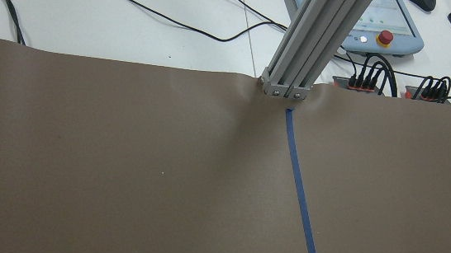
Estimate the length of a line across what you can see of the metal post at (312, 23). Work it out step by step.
Physical size ≈ 6.7 cm
Endpoints: (296, 12), (341, 43)
Size in pixels = √((341 − 296)² + (43 − 12)²) = 55 px
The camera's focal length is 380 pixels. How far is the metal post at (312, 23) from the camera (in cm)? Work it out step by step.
Distance = focal length × physical size ÷ size in pixels = 380 × 6.7 ÷ 55 = 46.3 cm
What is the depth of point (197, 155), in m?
0.460
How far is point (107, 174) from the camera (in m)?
0.414
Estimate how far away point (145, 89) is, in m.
0.476
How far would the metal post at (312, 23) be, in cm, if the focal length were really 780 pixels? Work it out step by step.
Distance = focal length × physical size ÷ size in pixels = 780 × 6.7 ÷ 55 = 95.0 cm
